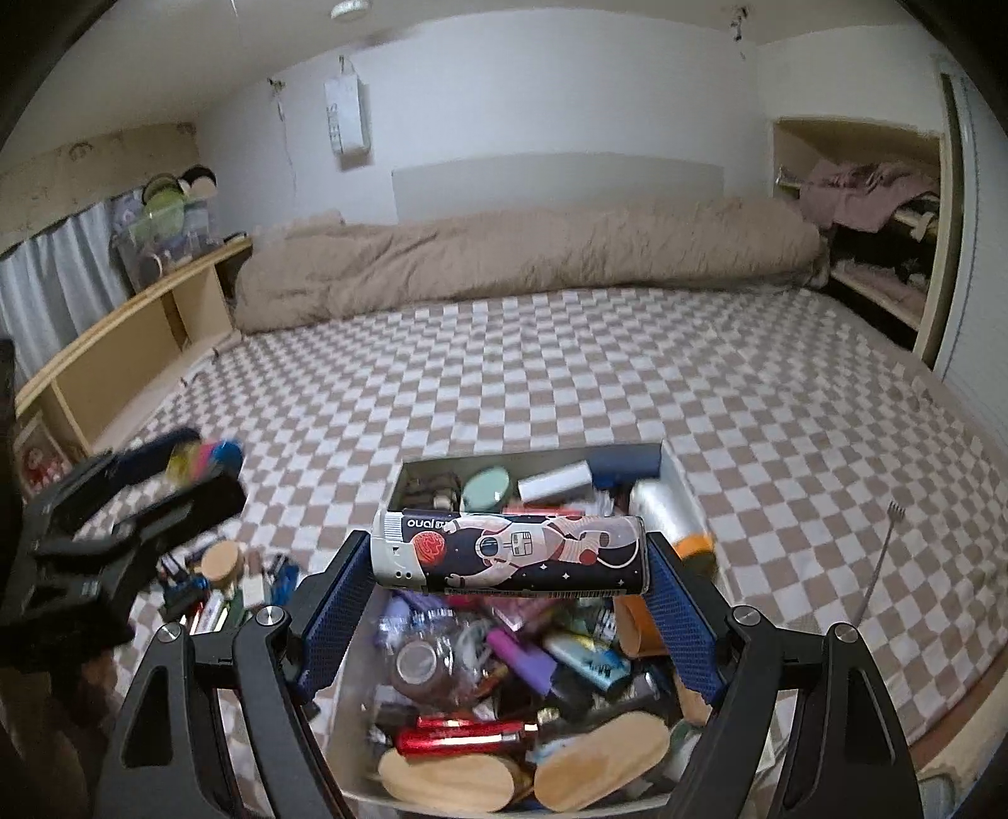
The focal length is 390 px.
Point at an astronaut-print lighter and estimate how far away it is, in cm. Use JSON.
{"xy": [554, 555], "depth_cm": 10.3}
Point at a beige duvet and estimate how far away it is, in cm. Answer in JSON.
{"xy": [331, 268], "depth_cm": 101.0}
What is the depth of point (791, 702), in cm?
20.6
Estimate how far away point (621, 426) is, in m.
0.55
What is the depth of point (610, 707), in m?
0.19
